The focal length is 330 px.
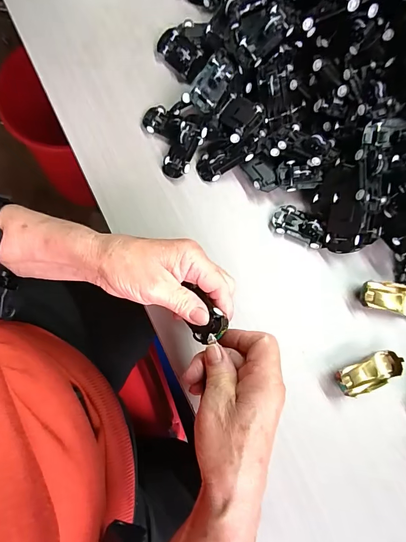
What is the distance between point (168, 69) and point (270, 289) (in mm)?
288

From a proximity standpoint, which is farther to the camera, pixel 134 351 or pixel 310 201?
pixel 134 351

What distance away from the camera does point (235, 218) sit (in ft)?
1.274

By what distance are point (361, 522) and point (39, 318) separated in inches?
17.04

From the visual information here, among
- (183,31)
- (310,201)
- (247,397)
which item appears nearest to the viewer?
(247,397)

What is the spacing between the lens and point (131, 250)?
0.259 metres

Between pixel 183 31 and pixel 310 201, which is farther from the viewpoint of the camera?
pixel 183 31

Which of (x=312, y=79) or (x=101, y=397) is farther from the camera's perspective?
(x=312, y=79)

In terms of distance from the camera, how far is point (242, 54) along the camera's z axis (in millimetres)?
414

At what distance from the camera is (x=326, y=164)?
38.0 centimetres

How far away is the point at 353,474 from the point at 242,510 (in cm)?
17.2

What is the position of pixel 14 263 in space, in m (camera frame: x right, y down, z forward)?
(-0.176, -0.004, 0.288)

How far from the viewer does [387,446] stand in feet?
1.059

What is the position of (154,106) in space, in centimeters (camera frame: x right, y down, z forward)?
(-6.3, -18.0, 41.7)

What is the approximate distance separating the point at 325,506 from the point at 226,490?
163 mm

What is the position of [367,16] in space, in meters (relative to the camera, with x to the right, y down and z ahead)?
(0.140, -0.220, 0.375)

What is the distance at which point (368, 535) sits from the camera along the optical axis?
0.947 ft

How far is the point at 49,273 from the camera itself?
0.969ft

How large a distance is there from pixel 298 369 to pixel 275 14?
0.361 meters

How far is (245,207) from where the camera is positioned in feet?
1.287

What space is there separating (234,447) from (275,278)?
0.207 meters

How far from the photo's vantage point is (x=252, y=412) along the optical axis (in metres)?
0.211

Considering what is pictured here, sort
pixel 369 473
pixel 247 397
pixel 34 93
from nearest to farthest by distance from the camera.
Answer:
1. pixel 247 397
2. pixel 369 473
3. pixel 34 93
